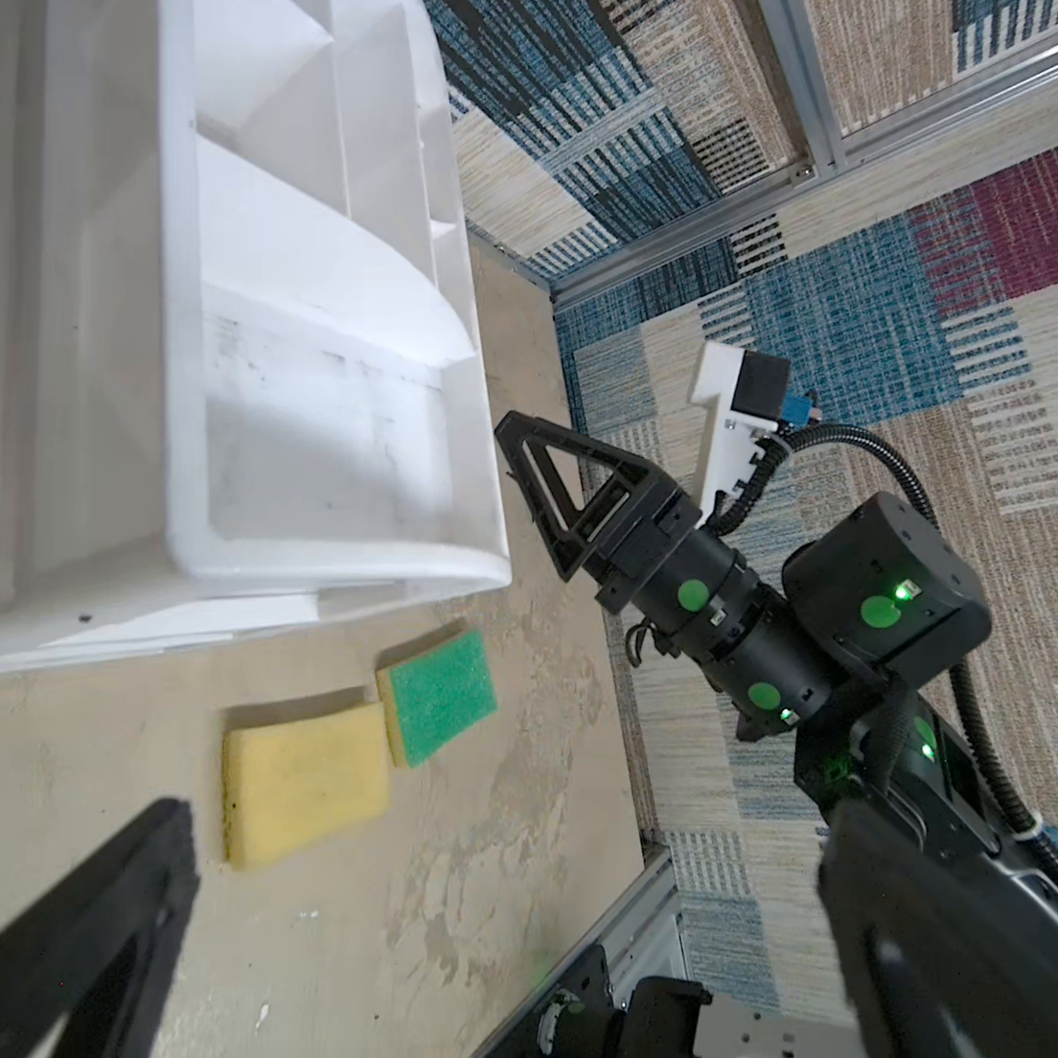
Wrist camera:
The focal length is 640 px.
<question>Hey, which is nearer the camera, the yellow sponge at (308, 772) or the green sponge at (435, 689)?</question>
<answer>The yellow sponge.</answer>
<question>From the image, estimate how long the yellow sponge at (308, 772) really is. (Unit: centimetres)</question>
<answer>11.1 centimetres.</answer>
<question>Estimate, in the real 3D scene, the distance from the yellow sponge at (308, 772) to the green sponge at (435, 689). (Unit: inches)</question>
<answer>5.1 inches.</answer>
